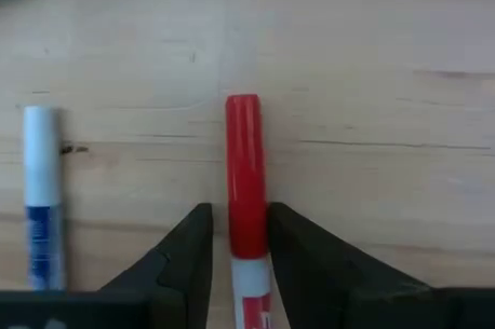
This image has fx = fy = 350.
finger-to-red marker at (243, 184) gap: 0.8 inches
